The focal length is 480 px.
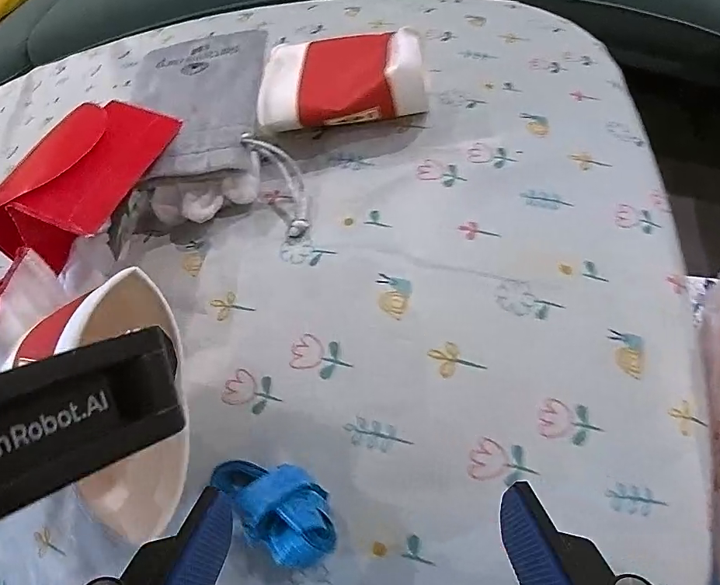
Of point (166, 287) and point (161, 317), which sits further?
point (166, 287)

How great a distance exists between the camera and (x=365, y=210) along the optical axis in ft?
0.73

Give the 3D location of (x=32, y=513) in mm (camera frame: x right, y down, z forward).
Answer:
(-150, 92, 163)

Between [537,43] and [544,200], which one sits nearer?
[544,200]

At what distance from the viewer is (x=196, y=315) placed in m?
0.20

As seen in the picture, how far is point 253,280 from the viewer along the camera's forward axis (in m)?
0.21

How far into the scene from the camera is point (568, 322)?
0.18 m

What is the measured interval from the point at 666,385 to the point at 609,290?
0.05m

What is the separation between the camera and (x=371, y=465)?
6.29 inches

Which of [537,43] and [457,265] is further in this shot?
[537,43]

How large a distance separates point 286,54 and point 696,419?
0.27 m

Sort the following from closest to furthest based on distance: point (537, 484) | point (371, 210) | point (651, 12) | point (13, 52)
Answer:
point (537, 484)
point (371, 210)
point (651, 12)
point (13, 52)

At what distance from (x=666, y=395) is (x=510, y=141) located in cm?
14.9

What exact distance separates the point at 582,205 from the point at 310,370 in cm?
14.6

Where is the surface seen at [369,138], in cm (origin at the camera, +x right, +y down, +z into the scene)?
(0.5, -8.3, 24.9)

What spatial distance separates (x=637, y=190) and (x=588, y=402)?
0.393ft

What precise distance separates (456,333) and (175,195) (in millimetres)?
147

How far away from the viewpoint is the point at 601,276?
0.617 feet

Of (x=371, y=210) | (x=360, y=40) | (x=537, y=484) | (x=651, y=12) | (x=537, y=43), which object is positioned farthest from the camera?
(x=651, y=12)

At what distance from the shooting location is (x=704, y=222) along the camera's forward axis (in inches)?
28.67

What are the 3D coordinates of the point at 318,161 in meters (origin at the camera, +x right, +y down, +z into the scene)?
(-0.022, -0.069, 0.244)

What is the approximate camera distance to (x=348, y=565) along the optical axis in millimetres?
142

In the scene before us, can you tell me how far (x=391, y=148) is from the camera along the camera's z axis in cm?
24.3
